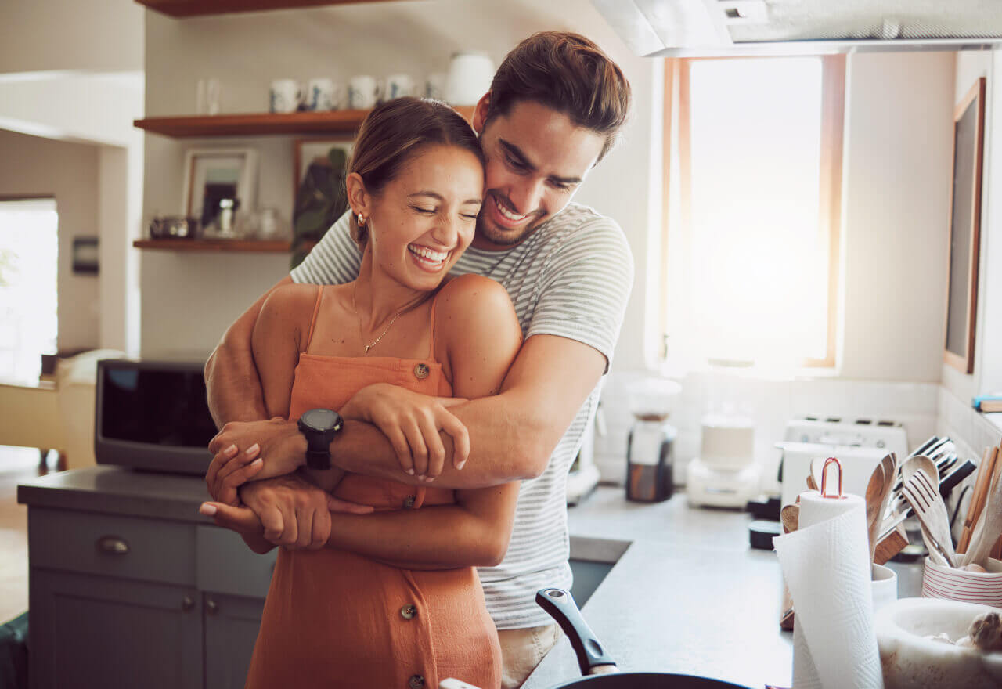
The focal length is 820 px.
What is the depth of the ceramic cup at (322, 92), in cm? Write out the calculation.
Edges: (320, 78), (320, 111)
True size across the view ≈ 12.3 cm
Apparent size = 111 − 78 = 33 px
Distance from the camera = focal length × true size / apparent size = 820 × 12.3 / 33 = 305.6 cm
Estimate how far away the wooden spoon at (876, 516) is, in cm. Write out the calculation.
Edges: (894, 453), (868, 549)
True size across the view ≈ 13.5 cm
Apparent size = √((894 − 868)² + (549 − 453)²) = 99 px
Distance from the camera = focal length × true size / apparent size = 820 × 13.5 / 99 = 111.8 cm
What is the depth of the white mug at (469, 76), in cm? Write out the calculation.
Edges: (469, 52), (469, 106)
True size across the view ≈ 18.4 cm
Apparent size = 106 − 52 = 54 px
Distance from the camera = focal length × true size / apparent size = 820 × 18.4 / 54 = 279.4 cm
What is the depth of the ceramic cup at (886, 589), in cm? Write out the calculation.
Edges: (875, 563), (875, 611)
True size across the view ≈ 6.3 cm
Apparent size = 611 − 563 = 48 px
Distance from the camera = focal length × true size / apparent size = 820 × 6.3 / 48 = 107.6 cm
